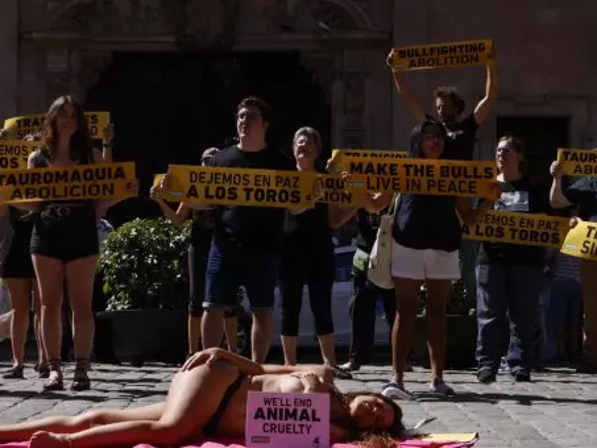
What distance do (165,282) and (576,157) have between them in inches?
155

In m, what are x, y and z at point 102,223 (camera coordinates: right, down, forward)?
(-1.94, -0.01, 17.93)

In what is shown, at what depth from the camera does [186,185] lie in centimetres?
1210

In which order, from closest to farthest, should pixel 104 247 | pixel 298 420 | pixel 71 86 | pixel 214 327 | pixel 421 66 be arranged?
pixel 298 420, pixel 214 327, pixel 421 66, pixel 104 247, pixel 71 86

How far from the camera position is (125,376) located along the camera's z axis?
14.2 metres

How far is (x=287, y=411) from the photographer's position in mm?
7755

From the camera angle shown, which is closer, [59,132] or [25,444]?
[25,444]

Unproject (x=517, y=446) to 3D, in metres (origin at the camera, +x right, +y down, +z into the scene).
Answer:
(1.06, 1.08, 8.86)

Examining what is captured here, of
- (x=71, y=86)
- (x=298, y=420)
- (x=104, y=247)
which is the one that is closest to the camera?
(x=298, y=420)

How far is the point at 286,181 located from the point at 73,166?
1.44 m

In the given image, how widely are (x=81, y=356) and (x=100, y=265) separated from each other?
4366 mm

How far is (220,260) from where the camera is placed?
38.4 ft

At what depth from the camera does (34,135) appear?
14.9 meters

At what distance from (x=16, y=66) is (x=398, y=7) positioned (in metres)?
5.49

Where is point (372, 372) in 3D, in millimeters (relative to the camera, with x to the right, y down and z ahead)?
(630, 1267, 15563)

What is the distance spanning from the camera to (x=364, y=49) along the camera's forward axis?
2588 centimetres

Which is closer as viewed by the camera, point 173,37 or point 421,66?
point 421,66

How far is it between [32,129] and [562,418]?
7203 millimetres

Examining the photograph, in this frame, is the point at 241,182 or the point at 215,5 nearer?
the point at 241,182

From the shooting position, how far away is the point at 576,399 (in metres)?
12.2

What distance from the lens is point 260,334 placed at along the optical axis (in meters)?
11.9

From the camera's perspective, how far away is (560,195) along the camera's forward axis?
47.2 ft

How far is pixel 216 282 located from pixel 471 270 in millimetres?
5730
